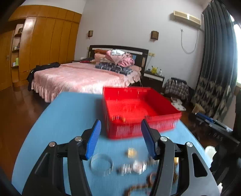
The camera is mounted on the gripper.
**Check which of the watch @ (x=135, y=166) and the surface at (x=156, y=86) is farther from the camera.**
the surface at (x=156, y=86)

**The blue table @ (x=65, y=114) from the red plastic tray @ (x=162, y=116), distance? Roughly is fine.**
32 cm

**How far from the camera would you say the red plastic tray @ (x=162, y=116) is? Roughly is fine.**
24 cm

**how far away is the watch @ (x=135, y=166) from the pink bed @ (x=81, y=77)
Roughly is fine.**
93 cm

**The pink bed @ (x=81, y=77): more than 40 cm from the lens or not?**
yes

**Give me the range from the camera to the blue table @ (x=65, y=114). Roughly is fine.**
28 cm

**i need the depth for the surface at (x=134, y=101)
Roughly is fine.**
45 cm

